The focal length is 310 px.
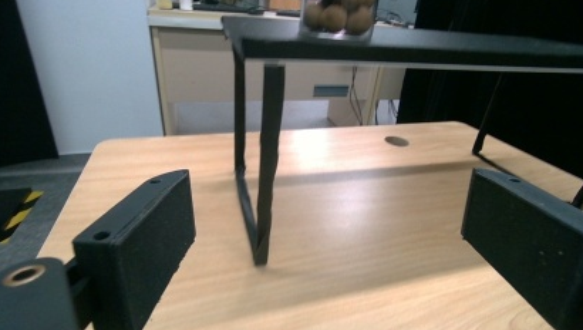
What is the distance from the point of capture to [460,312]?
0.27m

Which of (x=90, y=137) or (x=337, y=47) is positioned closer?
(x=337, y=47)

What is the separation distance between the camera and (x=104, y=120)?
1.51 meters

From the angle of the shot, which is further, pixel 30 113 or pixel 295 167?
pixel 30 113

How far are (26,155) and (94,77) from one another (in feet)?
1.55

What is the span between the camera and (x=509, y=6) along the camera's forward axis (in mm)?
1320

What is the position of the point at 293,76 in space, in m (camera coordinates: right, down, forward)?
(0.013, -0.506, 1.758)

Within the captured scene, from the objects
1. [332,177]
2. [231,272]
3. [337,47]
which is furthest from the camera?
[332,177]

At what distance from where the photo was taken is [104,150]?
481 millimetres

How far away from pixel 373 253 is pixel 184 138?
379 mm

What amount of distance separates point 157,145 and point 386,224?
14.87 inches

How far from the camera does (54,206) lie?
1260 millimetres

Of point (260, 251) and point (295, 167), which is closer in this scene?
point (260, 251)

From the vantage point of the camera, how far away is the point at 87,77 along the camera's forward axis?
140.7 centimetres

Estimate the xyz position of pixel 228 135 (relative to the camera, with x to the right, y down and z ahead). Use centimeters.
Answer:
(-11.6, -5.4, 56.9)

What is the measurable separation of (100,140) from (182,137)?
1265 mm

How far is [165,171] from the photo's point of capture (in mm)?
442

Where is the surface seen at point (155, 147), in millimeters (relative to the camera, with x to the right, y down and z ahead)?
(-222, -29, 507)

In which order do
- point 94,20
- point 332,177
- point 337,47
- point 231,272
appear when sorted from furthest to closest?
point 94,20 → point 332,177 → point 231,272 → point 337,47

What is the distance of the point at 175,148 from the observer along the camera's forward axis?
0.51m

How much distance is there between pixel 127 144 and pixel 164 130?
1.19 meters

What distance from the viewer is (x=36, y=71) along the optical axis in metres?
1.27

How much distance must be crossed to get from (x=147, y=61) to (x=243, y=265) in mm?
1444
